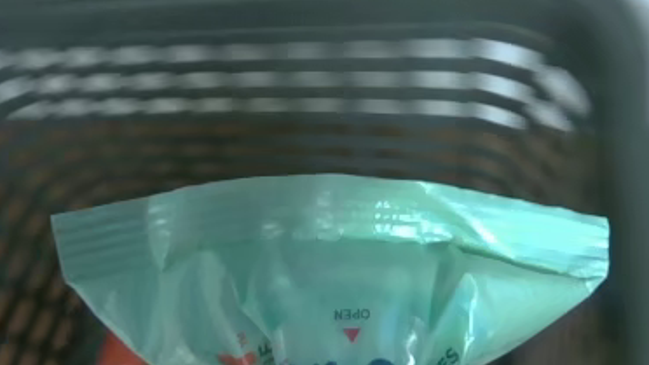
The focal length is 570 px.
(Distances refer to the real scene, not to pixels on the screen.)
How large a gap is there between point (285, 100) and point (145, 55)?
0.286 feet

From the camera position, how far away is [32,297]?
444 mm

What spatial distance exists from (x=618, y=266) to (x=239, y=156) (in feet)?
0.935

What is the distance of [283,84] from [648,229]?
8.76 inches

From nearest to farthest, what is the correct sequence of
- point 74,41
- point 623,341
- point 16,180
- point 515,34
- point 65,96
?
point 623,341 → point 515,34 → point 74,41 → point 65,96 → point 16,180

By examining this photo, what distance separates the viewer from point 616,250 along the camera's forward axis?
0.185 m

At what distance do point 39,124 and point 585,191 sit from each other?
36.9cm

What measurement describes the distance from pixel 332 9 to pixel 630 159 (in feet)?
0.528

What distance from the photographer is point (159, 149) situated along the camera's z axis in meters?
0.428

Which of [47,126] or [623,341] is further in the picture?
[47,126]

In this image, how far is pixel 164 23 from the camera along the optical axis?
1.054ft

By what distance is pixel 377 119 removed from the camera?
353 mm

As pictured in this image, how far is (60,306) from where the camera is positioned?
468 mm

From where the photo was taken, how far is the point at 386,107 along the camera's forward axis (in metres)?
0.342

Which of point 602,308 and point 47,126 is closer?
point 602,308

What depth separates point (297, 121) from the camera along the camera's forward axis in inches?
14.59

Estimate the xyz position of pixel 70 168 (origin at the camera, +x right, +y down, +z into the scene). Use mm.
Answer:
(-199, -11, 450)

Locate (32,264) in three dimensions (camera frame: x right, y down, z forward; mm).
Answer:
(-229, 65, 445)

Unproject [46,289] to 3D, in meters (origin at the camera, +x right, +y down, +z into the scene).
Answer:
(-0.224, 0.086, 0.456)

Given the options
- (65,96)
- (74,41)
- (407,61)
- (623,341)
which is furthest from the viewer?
(65,96)

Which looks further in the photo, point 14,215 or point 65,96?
point 14,215

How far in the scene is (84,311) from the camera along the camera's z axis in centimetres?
48.5

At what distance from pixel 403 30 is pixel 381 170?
0.125 metres
